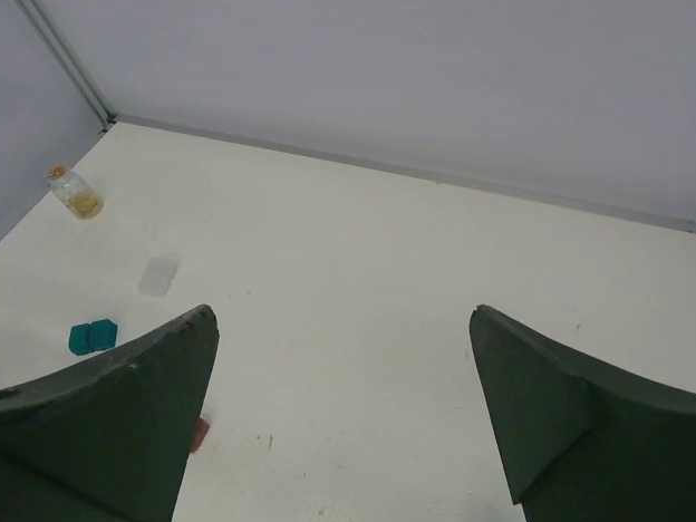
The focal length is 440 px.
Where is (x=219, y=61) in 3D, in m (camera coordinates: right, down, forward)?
(-0.217, -0.335, 0.726)

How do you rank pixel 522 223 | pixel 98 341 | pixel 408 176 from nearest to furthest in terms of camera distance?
pixel 98 341, pixel 522 223, pixel 408 176

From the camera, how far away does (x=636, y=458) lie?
2.56 inches

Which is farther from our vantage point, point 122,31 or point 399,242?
point 122,31

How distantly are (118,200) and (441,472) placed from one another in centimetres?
69.7

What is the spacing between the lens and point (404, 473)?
485 mm

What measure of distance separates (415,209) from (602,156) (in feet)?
0.907

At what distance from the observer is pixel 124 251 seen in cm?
71.6

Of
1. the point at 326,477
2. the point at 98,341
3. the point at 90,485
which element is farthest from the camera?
the point at 98,341

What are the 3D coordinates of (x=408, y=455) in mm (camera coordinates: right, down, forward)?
(70, 223, 496)

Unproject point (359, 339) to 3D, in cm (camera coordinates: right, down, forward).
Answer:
(1.6, 10.6, 58.3)

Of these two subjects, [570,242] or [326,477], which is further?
[570,242]

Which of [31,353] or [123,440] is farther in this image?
[31,353]

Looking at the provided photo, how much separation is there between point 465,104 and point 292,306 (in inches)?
15.06

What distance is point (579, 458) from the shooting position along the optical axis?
0.265 feet

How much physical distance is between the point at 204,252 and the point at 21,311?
29.2 cm

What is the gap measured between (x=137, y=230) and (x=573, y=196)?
2.368ft

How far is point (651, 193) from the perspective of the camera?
629 mm

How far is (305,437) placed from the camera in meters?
0.518

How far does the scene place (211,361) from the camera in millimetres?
142

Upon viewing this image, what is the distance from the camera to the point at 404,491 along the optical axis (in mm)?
475

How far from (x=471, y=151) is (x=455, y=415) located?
402 millimetres

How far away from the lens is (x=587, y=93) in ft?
1.802
